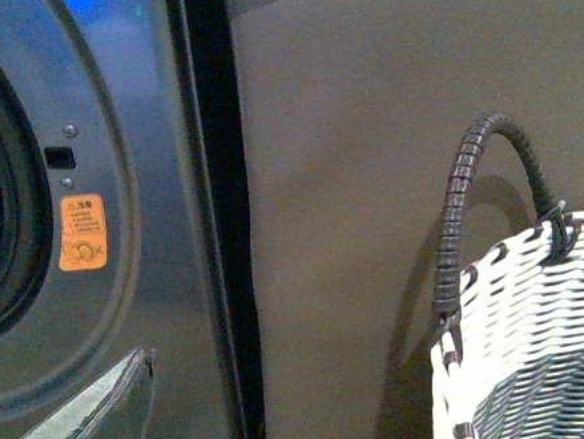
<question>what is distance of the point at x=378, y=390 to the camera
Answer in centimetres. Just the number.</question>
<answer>45.2</answer>
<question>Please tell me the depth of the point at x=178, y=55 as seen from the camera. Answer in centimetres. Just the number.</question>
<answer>32.2</answer>
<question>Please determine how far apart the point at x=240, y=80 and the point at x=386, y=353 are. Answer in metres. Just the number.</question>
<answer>0.244</answer>
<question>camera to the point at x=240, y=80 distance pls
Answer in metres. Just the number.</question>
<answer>0.343</answer>
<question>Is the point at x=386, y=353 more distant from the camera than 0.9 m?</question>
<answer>no</answer>
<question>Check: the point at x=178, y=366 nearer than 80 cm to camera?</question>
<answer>yes</answer>
